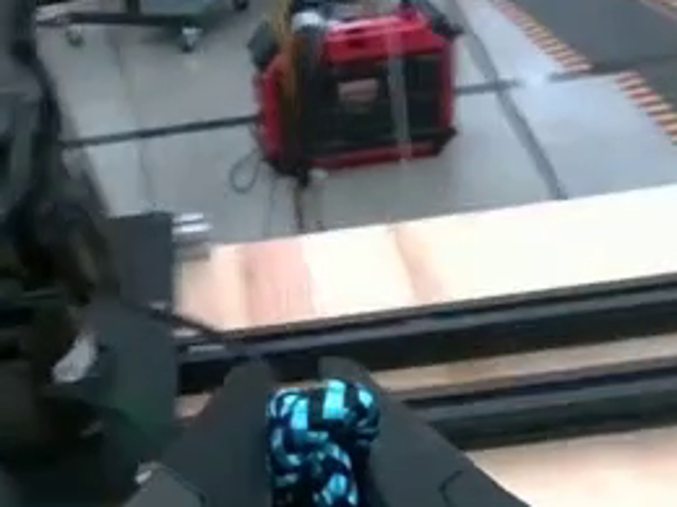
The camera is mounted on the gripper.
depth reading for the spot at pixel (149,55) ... 3.08 meters
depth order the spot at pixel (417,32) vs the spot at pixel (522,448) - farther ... the spot at pixel (417,32)
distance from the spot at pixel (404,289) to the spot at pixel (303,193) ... 1.70 meters
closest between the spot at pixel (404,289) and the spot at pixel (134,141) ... the spot at pixel (404,289)
